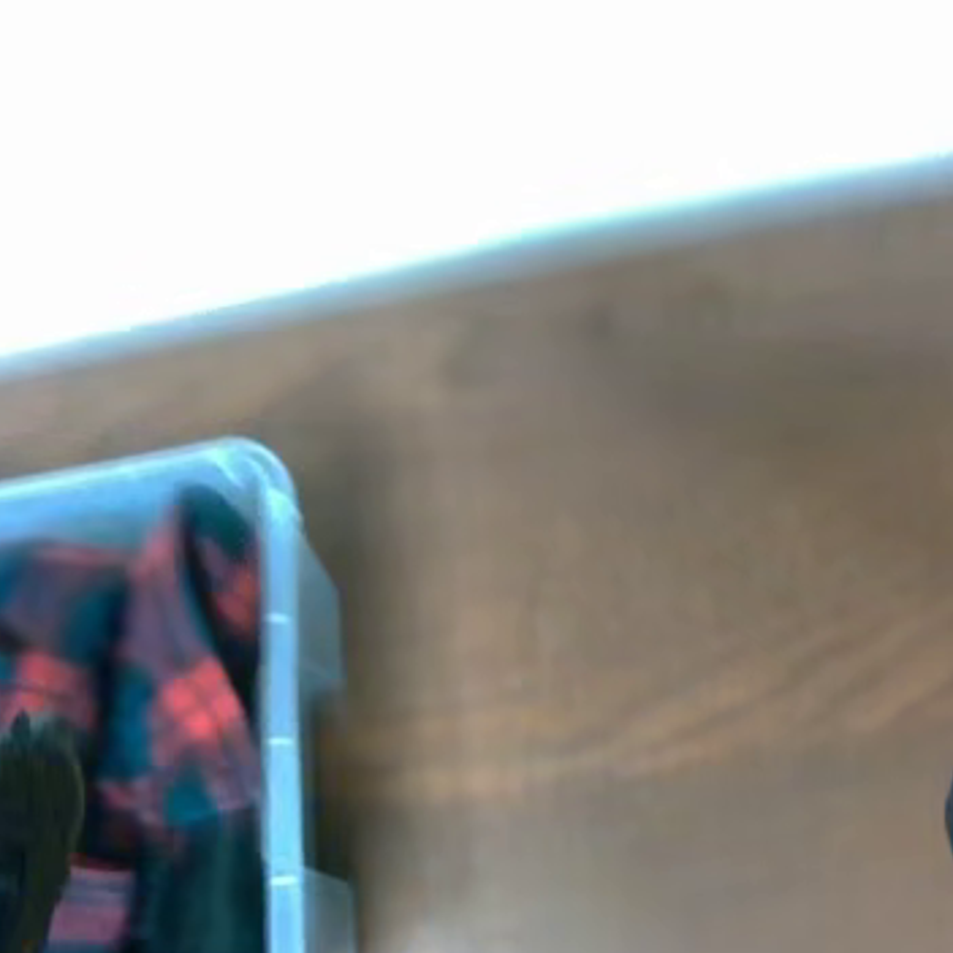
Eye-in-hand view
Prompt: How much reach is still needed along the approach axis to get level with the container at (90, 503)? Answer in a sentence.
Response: Depth-wise, along the approach, the container at (90, 503) lies in front of the fingers by 11.4 inches.

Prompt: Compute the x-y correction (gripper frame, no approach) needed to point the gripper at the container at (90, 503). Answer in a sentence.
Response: The sideways and vertical offset from the gripper's axis to the container at (90, 503) is 7.8 inches to the left and 4.4 inches down.

